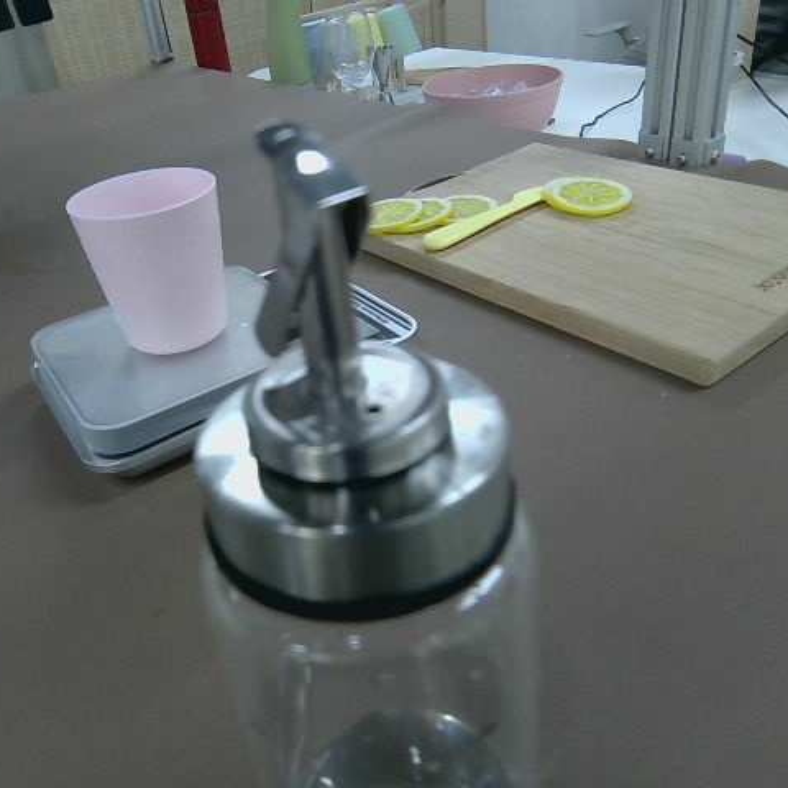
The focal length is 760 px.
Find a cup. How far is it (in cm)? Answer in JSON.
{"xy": [148, 225], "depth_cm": 36.0}
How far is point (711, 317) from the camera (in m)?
0.419
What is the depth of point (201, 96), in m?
1.207
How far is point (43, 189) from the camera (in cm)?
87.3
